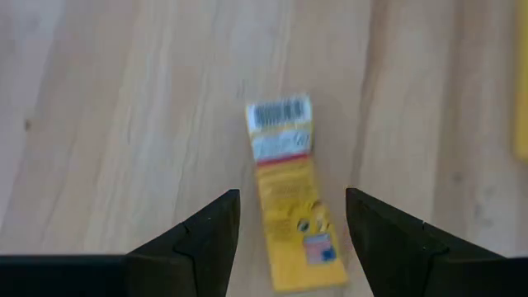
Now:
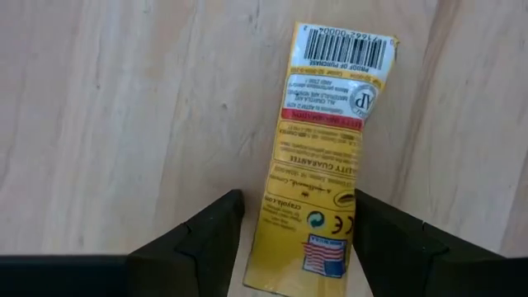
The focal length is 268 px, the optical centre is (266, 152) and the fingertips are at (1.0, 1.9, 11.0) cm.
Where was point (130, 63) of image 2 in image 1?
[152, 127]
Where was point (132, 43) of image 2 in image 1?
[154, 114]
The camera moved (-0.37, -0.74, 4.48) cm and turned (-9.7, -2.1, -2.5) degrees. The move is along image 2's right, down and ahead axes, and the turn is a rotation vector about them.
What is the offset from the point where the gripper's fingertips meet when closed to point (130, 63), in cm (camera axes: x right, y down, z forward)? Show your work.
Same point in image 1: (152, 127)
Lens distortion: small
With the camera's turn undone = (152, 127) rotated by (9.7, 2.1, 2.5) degrees = (162, 76)
Shift in x = 162 − 130 = 32 px
Pixels from centre = 162 − 266 = -104 px
Depth = (focal length × move right − pixels from centre × move ahead) ÷ shift = (268 × (-0.37) − (-104) × 4.48) ÷ 32 = (-99.16 − (-465.92)) ÷ 32 = 366.76 ÷ 32 = 11.5 cm
Right of the camera = (x − centre x) × depth ÷ focal length = (130 − 266) × 11.5 ÷ 268 = -5.8 cm
Down from the camera = (y − centre y) × depth ÷ focal length = (63 − 152) × 11.5 ÷ 268 = -3.8 cm
From the fingertips = (right, down, depth) − fingertips = (-5.8, -3.8, 11.5) − (1.0, 1.9, 11.0) = (-6.8, -5.7, 0.5) cm
Would closing now pinch that exact spot? no
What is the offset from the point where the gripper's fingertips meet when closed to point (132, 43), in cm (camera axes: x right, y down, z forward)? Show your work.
Same point in image 1: (154, 114)
Lens distortion: small
With the camera's turn undone = (154, 114) rotated by (9.7, 2.1, 2.5) degrees = (164, 62)
Shift in x = 164 − 132 = 32 px
Pixels from centre = 164 − 266 = -102 px
Depth = (focal length × move right − pixels from centre × move ahead) ÷ shift = (268 × (-0.37) − (-102) × 4.48) ÷ 32 = (-99.16 − (-456.96)) ÷ 32 = 357.8 ÷ 32 = 11.2 cm
Right of the camera = (x − centre x) × depth ÷ focal length = (132 − 266) × 11.2 ÷ 268 = -5.6 cm
Down from the camera = (y − centre y) × depth ÷ focal length = (43 − 152) × 11.2 ÷ 268 = -4.6 cm
From the fingertips = (right, down, depth) − fingertips = (-5.6, -4.6, 11.2) − (1.0, 1.9, 11.0) = (-6.6, -6.5, 0.2) cm
Would closing now pinch that exact spot? no
